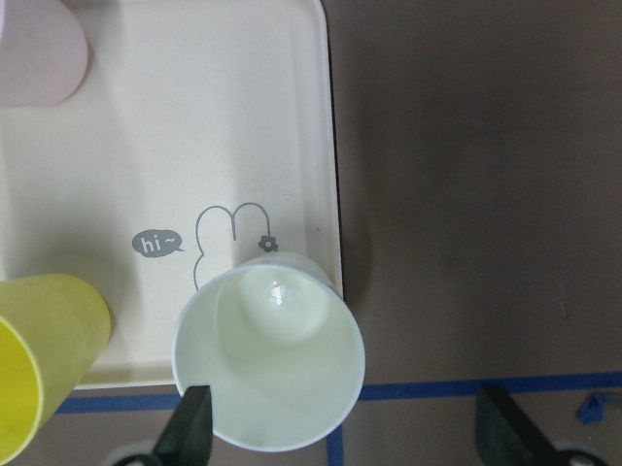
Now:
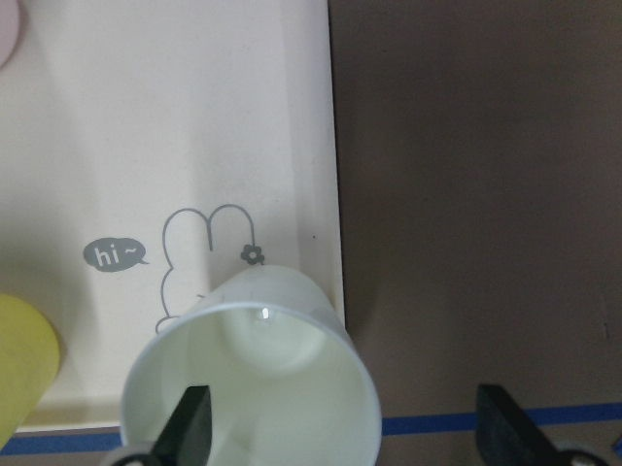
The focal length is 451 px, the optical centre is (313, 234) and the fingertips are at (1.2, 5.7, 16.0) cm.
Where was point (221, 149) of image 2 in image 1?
[243, 158]
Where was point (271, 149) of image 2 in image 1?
[283, 158]
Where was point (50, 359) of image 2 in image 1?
[103, 330]
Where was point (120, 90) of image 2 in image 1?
[164, 111]
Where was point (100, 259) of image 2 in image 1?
[145, 247]
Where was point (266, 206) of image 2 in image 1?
[280, 204]
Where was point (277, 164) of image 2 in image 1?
[288, 170]
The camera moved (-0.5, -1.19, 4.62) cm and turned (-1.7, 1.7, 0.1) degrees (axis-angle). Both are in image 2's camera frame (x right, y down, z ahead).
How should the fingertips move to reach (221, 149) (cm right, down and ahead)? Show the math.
Match in image 1: (243, 158)
Lens distortion: small
Corrected for the turn = (243, 158) rotated by (1.7, -1.7, -0.1) degrees = (229, 144)
Parallax in x = 229 − 221 = 8 px, too small to triangulate
Depth by eye ≈ 19.8 cm
Right of the camera = (x − centre x) × depth / focal length = (221 − 313) × 19.8 / 451 = -4.0 cm
Down from the camera = (y − centre y) × depth / focal length = (149 − 234) × 19.8 / 451 = -3.7 cm
From the fingertips = (right, down, depth) − fingertips = (-4.0, -3.7, 19.8) − (1.2, 5.7, 16.0) = (-5.2, -9.4, 3.8) cm
Between the fingers? no
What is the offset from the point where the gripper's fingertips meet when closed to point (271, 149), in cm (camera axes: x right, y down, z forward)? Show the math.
Match in image 1: (283, 158)
Lens distortion: small
Corrected for the turn = (283, 158) rotated by (1.7, -1.7, -0.1) degrees = (269, 144)
Parallax in y = 144 − 149 = -5 px, too small to triangulate
Depth by eye ≈ 19.9 cm
Right of the camera = (x − centre x) × depth / focal length = (271 − 313) × 19.9 / 451 = -1.9 cm
Down from the camera = (y − centre y) × depth / focal length = (149 − 234) × 19.9 / 451 = -3.8 cm
From the fingertips = (right, down, depth) − fingertips = (-1.9, -3.8, 19.9) − (1.2, 5.7, 16.0) = (-3.1, -9.5, 3.9) cm
Between the fingers? no
